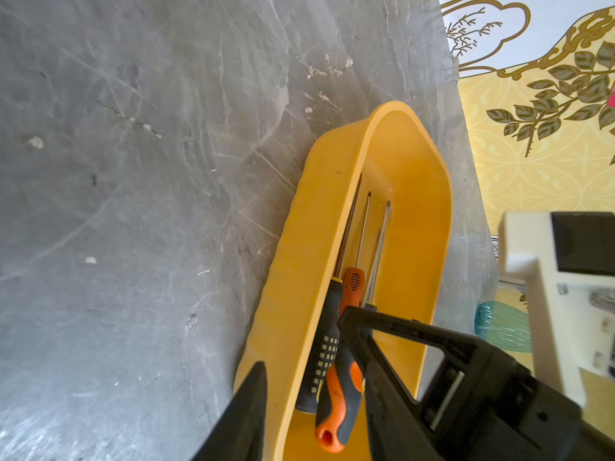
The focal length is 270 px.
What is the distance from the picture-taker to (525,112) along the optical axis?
17.29 inches

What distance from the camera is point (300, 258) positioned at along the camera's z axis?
6.73 inches

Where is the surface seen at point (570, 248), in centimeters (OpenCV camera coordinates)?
(13.2, 0.9, 13.4)

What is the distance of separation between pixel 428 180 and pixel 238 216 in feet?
0.598

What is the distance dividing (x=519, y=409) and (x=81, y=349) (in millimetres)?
197

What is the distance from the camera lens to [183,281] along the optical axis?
0.522ft

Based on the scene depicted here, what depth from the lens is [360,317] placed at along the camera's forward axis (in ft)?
0.601

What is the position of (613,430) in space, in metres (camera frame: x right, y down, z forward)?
(0.630, 0.386, 0.557)

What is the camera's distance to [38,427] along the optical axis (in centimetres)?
12.3

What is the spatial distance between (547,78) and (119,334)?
0.575 m

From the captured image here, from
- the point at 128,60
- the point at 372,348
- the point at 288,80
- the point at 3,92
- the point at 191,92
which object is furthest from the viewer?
the point at 288,80

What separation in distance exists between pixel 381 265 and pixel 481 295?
496 millimetres

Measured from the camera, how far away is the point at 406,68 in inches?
12.18

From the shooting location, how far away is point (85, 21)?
4.65 inches

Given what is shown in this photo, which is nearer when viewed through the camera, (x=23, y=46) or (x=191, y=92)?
(x=23, y=46)

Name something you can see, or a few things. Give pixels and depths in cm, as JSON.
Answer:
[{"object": "yellow-orange storage box", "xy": [291, 282], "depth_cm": 16.9}]

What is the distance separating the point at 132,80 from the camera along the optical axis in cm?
13.2

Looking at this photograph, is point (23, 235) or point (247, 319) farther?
point (247, 319)
